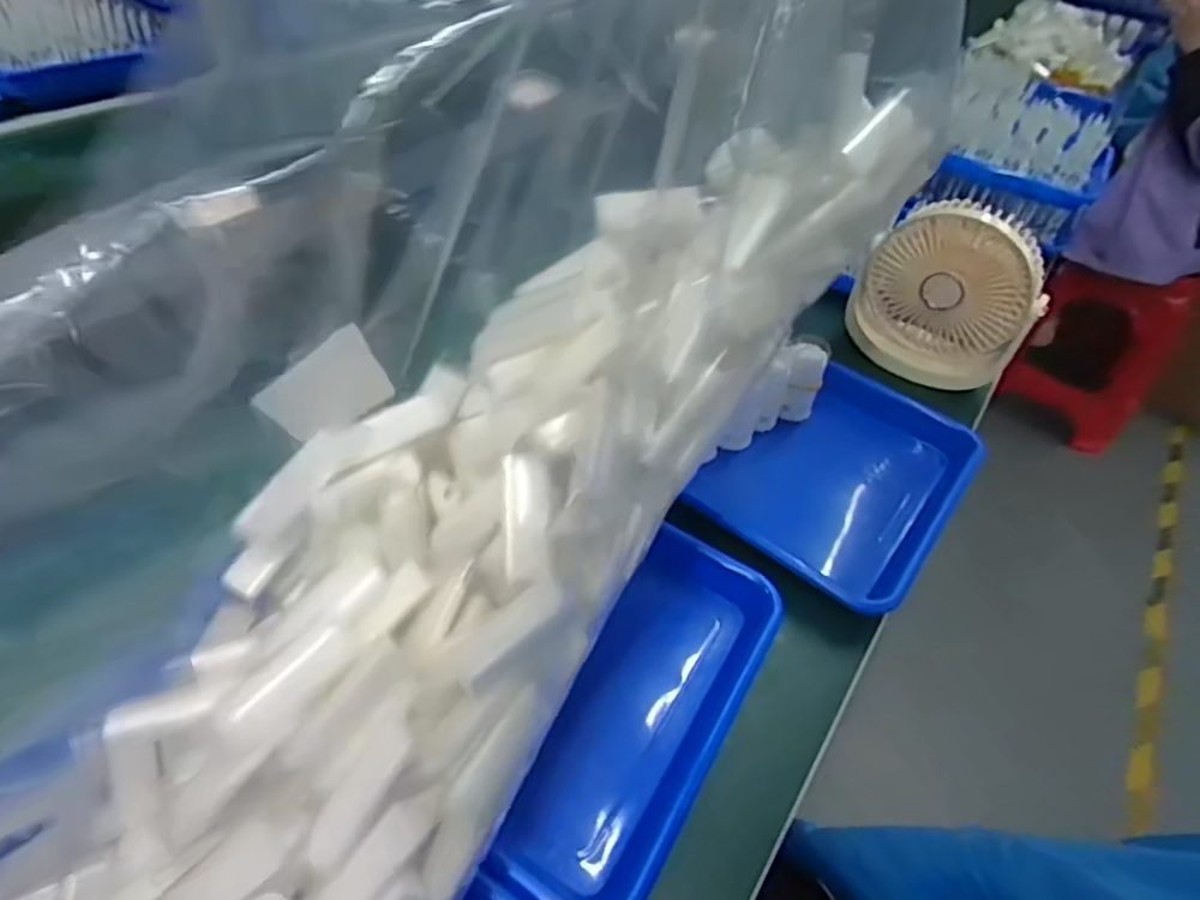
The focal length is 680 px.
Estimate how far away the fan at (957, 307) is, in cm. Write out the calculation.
Endpoints: (846, 303), (1045, 303)
Physical span: about 19.7 cm
Apparent span = 1045 - 846 = 199 px
Depth = focal length * physical span / apparent span = 680 * 19.7 / 199 = 67.3 cm
